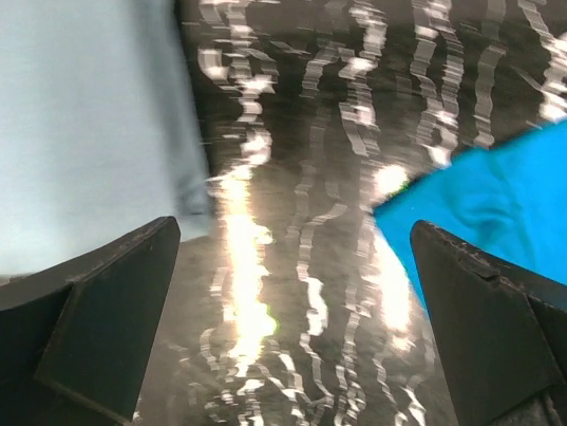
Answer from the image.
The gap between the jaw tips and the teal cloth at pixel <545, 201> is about 27.3 centimeters.
